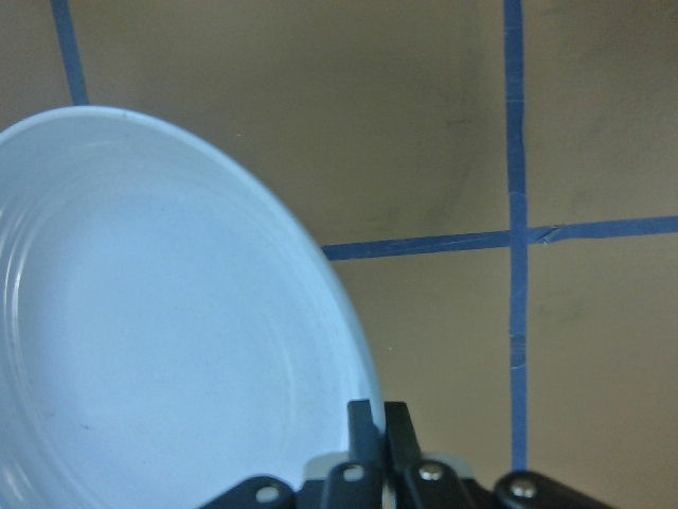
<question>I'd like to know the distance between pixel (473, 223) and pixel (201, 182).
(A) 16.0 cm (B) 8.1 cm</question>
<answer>A</answer>
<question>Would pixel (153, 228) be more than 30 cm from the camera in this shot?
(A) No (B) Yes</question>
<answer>A</answer>
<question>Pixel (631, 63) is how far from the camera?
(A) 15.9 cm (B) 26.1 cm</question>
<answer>B</answer>
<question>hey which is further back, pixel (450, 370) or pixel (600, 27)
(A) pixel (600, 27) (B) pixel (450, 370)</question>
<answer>B</answer>
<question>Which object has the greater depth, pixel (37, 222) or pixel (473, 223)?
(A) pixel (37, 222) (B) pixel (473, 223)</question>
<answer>B</answer>
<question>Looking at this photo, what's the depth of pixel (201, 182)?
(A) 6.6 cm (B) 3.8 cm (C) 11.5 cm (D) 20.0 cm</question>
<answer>D</answer>
